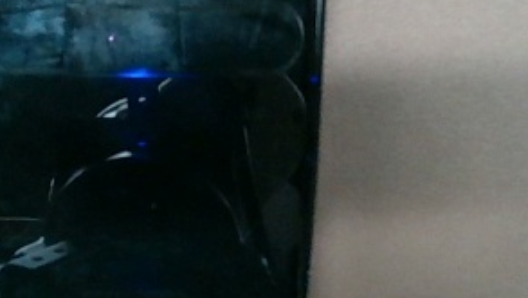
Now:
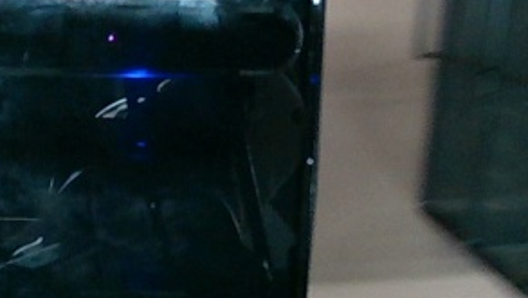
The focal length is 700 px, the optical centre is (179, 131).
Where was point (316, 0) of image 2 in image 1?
moved
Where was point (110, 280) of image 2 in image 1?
moved
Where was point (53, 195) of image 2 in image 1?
moved
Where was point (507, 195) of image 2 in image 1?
out of view
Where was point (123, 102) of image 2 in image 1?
moved
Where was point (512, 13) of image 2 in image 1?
out of view
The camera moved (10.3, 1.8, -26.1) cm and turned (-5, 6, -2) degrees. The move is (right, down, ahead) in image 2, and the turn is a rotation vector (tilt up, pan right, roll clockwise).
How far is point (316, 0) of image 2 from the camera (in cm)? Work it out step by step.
Match in image 1: it moved, so can't triangulate
Estimated depth ≈ 13.2 cm
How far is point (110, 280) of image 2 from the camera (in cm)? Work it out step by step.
Match in image 1: it moved, so can't triangulate
Estimated depth ≈ 13.8 cm
